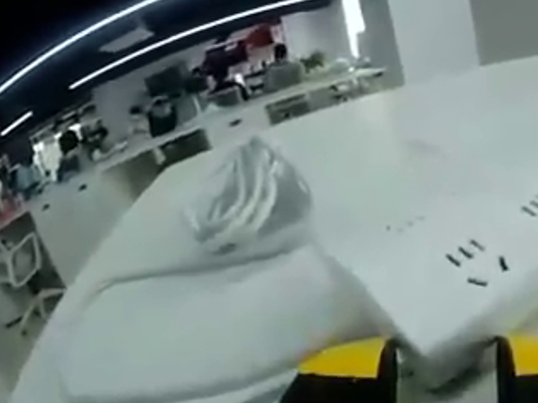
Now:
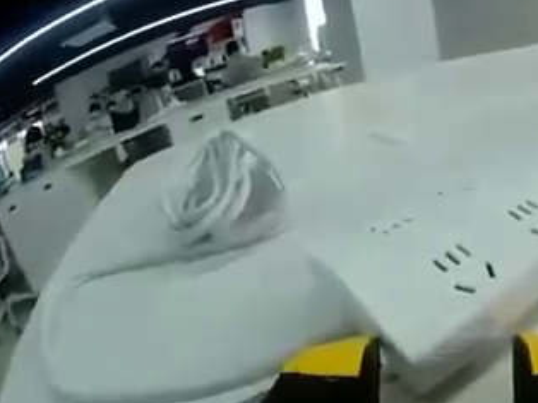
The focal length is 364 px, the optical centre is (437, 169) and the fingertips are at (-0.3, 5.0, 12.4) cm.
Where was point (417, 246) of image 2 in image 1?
[432, 242]
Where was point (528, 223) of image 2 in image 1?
out of view
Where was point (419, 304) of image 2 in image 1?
[432, 300]
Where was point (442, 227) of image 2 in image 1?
[458, 224]
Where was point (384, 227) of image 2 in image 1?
[400, 225]
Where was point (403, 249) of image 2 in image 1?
[419, 247]
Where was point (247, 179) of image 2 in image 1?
[273, 187]
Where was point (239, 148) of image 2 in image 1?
[267, 156]
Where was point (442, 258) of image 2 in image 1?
[456, 252]
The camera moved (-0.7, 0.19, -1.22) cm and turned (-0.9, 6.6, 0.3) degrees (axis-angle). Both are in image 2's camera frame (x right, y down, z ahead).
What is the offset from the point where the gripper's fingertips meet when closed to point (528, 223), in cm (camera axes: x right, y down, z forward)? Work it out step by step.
Same point in image 1: out of view, so can't triangulate
Estimated depth ≈ 14.8 cm
Right of the camera = (x - centre x) * depth / focal length = (528 - 437) * 14.8 / 364 = 3.7 cm
Down from the camera = (y - centre y) * depth / focal length = (223 - 169) * 14.8 / 364 = 2.2 cm
From the fingertips = (right, down, depth) - fingertips = (3.7, 2.2, 14.8) - (-0.3, 5.0, 12.4) = (4.0, -2.8, 2.4) cm
Between the fingers? no
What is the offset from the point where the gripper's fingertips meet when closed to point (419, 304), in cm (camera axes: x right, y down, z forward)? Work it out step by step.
Same point in image 1: (432, 300)
Lens distortion: small
Without the rotation = (432, 300) rotated by (0.9, -6.6, -0.3) degrees = (391, 295)
Disparity in x = 391 - 419 = -28 px
Pixels from centre = 391 - 437 = -46 px
Depth = (focal length * move right - pixels from centre * move ahead) / disparity = (364 * (-0.7) - (-46) * (-1.22)) / (-28) = (-254.8 - 56.12) / (-28) = -310.92 / (-28) = 11.1 cm
Right of the camera ≈ -0.6 cm
Down from the camera ≈ 4.3 cm
From the fingertips = (right, down, depth) - fingertips = (-0.6, 4.3, 11.1) - (-0.3, 5.0, 12.4) = (-0.3, -0.7, -1.3) cm
Between the fingers? yes
